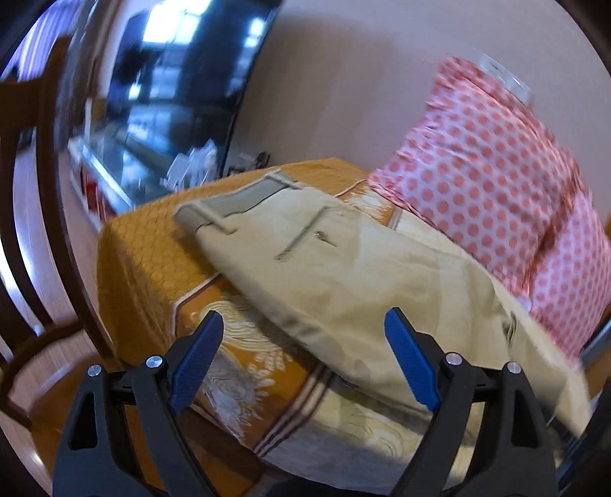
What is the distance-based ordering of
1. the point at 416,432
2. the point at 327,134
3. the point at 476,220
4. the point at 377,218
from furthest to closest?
the point at 327,134
the point at 476,220
the point at 377,218
the point at 416,432

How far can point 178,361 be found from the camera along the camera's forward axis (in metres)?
0.069

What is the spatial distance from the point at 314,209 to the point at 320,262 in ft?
0.284

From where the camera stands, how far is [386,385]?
118mm

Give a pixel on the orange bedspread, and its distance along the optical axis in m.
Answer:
[153, 245], 0.158 m

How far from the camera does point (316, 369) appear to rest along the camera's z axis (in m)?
0.133

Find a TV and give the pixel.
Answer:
[183,77]

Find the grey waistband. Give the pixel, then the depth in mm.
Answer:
(229, 203), 216 mm

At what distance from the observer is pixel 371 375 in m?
0.120

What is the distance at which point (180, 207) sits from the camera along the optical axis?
0.203 meters

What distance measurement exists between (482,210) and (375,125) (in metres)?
0.362

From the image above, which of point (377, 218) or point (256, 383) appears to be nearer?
point (256, 383)

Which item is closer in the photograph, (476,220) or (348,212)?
(348,212)

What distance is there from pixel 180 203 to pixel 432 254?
0.300 meters

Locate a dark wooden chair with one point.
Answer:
(34, 229)

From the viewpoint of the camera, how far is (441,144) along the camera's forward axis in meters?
0.427

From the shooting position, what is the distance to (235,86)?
1.716 feet

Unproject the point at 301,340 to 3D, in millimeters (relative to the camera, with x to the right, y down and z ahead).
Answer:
(-2, 55, 135)

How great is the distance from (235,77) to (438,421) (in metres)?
0.738

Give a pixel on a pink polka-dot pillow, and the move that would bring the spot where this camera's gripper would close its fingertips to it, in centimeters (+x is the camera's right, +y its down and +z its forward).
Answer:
(497, 180), offset (42.8, -18.7, 24.7)

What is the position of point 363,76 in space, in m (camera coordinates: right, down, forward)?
(0.167, -0.488, 0.521)

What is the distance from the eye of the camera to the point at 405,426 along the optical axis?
0.113 m
